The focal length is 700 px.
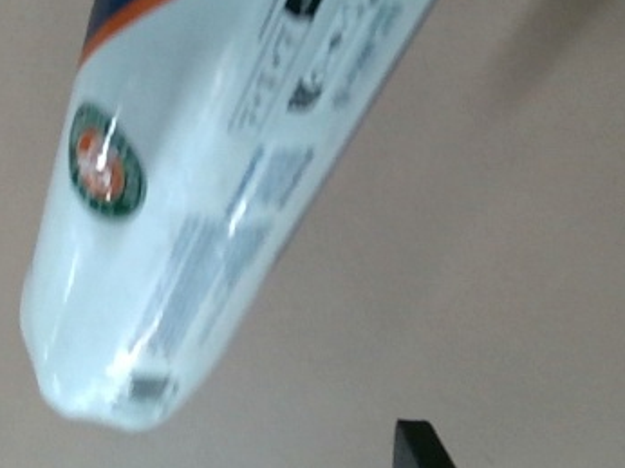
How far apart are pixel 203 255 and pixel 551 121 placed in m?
0.116

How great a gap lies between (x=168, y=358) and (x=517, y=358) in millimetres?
151

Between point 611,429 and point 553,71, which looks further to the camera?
point 611,429

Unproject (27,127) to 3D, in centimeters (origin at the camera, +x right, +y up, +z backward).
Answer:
(-10.4, 3.9, -24.4)

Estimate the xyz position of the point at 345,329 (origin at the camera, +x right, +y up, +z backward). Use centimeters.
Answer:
(1.3, -3.9, -29.6)

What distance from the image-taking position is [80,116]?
164mm

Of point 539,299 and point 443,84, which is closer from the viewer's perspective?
point 443,84

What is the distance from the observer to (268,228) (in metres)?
0.177

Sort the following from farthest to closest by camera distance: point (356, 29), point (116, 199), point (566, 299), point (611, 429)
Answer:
point (611, 429) > point (566, 299) > point (116, 199) > point (356, 29)

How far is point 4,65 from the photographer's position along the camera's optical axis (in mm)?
227

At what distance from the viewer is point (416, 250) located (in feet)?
0.859

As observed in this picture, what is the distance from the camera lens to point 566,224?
0.246 m

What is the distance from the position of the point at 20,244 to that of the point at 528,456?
247 millimetres

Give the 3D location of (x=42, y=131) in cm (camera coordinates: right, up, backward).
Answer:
(-9.8, 3.7, -24.4)

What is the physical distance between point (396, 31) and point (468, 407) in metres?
0.219

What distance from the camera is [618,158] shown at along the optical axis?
0.226 m

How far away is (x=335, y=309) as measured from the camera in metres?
0.289

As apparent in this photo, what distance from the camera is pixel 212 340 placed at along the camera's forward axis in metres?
0.212

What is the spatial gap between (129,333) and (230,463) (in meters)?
0.206

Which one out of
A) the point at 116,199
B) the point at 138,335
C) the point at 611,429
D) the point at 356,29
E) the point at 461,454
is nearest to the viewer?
the point at 356,29

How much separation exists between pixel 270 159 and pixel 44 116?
0.123 m

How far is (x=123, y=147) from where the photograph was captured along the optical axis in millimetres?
158

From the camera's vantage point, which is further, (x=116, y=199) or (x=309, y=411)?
(x=309, y=411)
